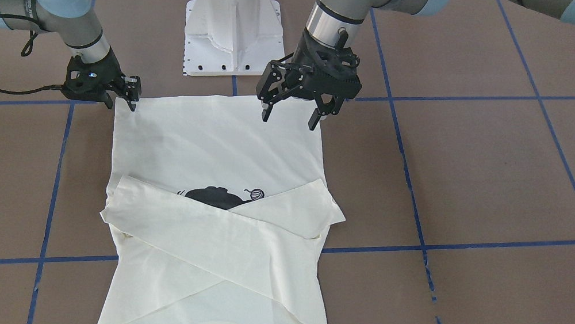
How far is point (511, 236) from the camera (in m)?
0.878
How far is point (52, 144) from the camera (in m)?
0.921
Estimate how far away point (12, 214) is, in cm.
84.5
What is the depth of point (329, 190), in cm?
89.9
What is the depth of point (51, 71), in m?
1.009
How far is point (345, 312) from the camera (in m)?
0.789
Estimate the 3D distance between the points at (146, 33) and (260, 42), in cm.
31.0
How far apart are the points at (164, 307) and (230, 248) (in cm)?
17.4
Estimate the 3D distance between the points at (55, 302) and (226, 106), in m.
0.573
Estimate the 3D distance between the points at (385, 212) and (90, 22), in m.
0.697
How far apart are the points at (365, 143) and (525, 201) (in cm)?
38.9
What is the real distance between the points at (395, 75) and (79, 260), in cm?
89.9
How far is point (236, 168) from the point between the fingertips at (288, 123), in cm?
22.6
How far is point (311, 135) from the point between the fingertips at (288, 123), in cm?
24.6
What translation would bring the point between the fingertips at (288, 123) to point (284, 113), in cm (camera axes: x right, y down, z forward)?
0.7, -7.5, 25.8
